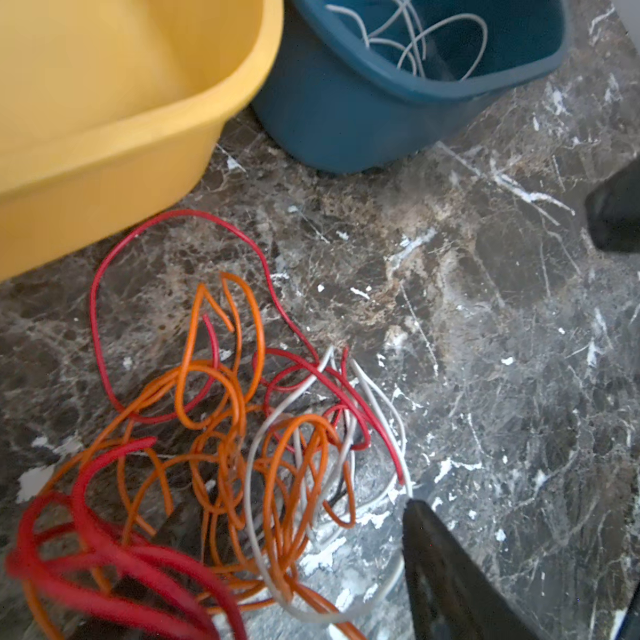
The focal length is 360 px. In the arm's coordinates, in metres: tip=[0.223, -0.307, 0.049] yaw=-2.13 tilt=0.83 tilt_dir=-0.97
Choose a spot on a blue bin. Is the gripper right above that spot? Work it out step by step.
Blue bin: pixel (345, 110)
Where the gripper would land: (258, 505)
Offset right in the picture ≈ 0.016 m
Offset up in the picture ≈ 0.124 m
Picture right, in the arm's axes = (cos(yaw), sin(yaw)) = (cos(-2.13), sin(-2.13)) = (-0.531, -0.848)
Picture up, in the arm's axes = (-sin(yaw), cos(yaw)) = (0.848, -0.531)
Move = offset right × picture right + offset up × picture up = 0.016 × (-0.531, -0.848) + 0.124 × (0.848, -0.531) = (0.097, -0.079) m
Target = tip + move = (0.223, -0.307) + (0.097, -0.079) = (0.320, -0.386) m
Length of the move = √(0.097² + (-0.079)²) = 0.125 m
Lined up (within 0.02 m)? 0.125 ≥ 0.02, so no
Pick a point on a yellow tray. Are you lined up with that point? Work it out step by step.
Yellow tray: pixel (1, 127)
Where the gripper would land: (258, 505)
Offset right in the picture ≈ -0.093 m
Offset up in the picture ≈ 0.114 m
Picture right, in the arm's axes = (cos(yaw), sin(yaw)) = (cos(-2.13), sin(-2.13)) = (-0.531, -0.848)
Picture up, in the arm's axes = (-sin(yaw), cos(yaw)) = (0.848, -0.531)
Move = offset right × picture right + offset up × picture up = -0.093 × (-0.531, -0.848) + 0.114 × (0.848, -0.531) = (0.146, 0.018) m
Target = tip + move = (0.223, -0.307) + (0.146, 0.018) = (0.369, -0.289) m
Length of the move = √(0.146² + 0.018²) = 0.147 m
Lined up (within 0.02 m)? 0.147 ≥ 0.02, so no
